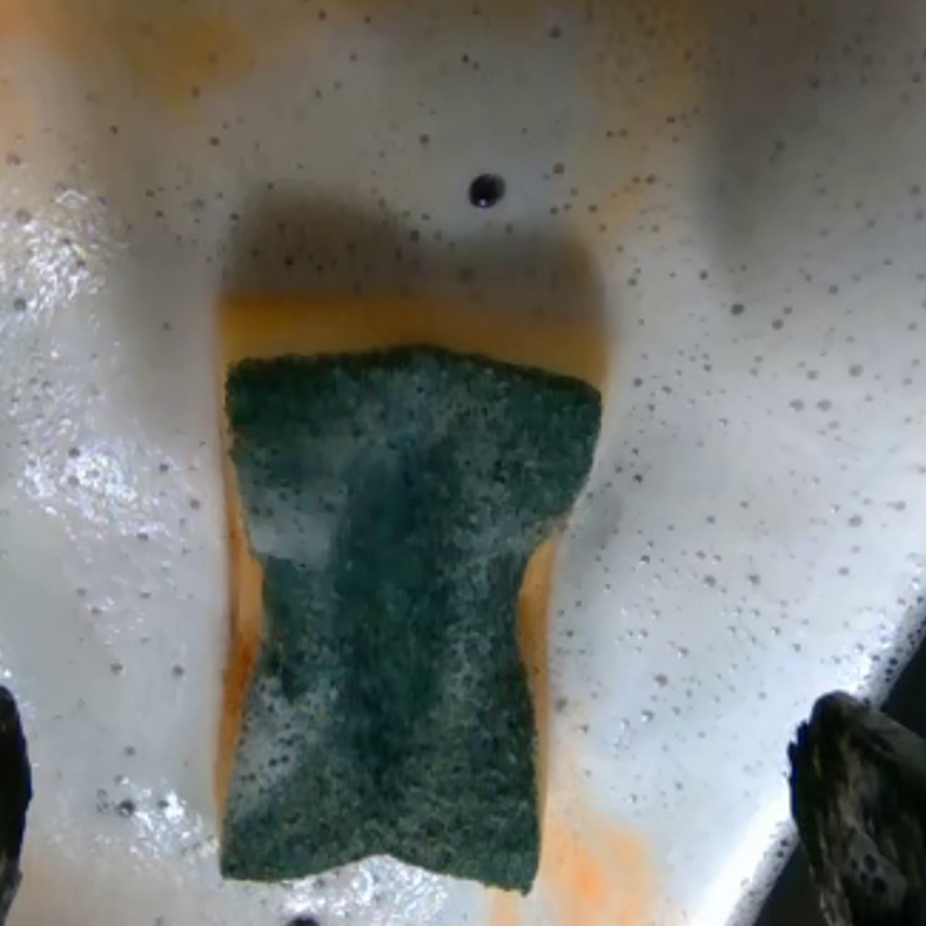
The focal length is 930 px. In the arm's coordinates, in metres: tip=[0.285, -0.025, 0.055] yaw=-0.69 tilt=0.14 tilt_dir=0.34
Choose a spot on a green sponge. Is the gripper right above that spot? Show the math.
Green sponge: pixel (406, 611)
Spot straight below the gripper: (386, 566)
Error right in the image ≈ 0.004 m
Error up in the image ≈ -0.007 m
Image right, in the arm's axes = (cos(yaw), sin(yaw)) = (cos(-0.69), sin(-0.69)) = (0.771, -0.637)
Image up, in the arm's axes = (-sin(yaw), cos(yaw)) = (0.637, 0.771)
Move = error right × image right + error up × image up = 0.004 × (0.771, -0.637) + (-0.007) × (0.637, 0.771) = (-0.001, -0.008) m
Target = tip + move = (0.285, -0.025) + (-0.001, -0.008) = (0.284, -0.033) m
Distance to move = √((-0.001)² + (-0.008)²) = 0.008 m
Lined up (within 0.02 m)? 0.008 < 0.02, so yes
